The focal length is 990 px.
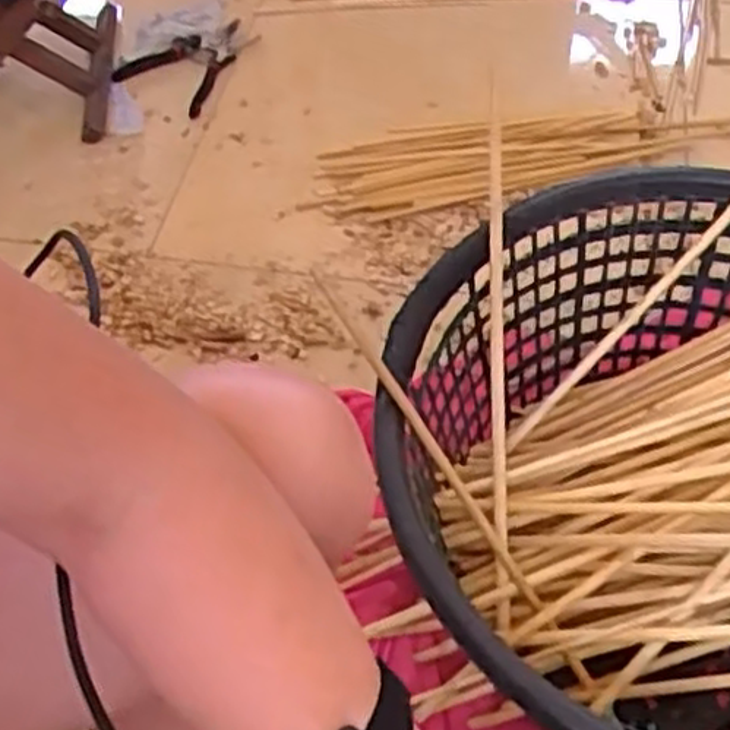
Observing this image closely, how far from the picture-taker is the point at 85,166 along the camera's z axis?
1.260 m

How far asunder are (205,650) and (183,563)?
0.032 meters

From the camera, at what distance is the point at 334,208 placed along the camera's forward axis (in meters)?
1.128

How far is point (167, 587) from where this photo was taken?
33.9cm

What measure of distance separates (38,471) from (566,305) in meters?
0.656

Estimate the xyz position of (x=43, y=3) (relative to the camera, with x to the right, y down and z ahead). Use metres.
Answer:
(-0.361, -0.405, 1.081)

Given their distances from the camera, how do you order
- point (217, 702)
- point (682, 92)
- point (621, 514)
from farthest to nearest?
point (682, 92) → point (621, 514) → point (217, 702)

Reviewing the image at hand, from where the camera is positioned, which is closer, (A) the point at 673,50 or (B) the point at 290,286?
(B) the point at 290,286

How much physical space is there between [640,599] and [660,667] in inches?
2.32

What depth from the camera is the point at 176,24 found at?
1354mm

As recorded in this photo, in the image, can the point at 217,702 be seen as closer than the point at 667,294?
Yes

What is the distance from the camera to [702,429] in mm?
762

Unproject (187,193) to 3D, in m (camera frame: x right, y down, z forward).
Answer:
(-0.210, -0.203, 1.161)

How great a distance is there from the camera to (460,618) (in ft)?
1.950

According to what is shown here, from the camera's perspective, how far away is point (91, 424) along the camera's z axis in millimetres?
318

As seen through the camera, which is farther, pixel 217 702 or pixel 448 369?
pixel 448 369

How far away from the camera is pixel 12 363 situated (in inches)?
11.60

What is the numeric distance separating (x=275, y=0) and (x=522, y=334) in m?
0.774

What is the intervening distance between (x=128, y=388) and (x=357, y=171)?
86.7 cm

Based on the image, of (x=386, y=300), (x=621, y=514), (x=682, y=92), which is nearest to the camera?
(x=621, y=514)

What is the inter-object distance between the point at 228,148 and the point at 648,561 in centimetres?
74.0

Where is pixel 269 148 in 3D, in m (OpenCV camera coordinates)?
(-0.117, -0.266, 1.195)

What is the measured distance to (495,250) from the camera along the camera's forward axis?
2.583 ft
